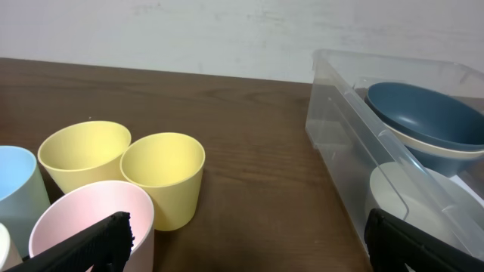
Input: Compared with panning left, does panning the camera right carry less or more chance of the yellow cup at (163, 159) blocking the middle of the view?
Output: less
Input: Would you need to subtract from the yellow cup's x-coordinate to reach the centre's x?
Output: no
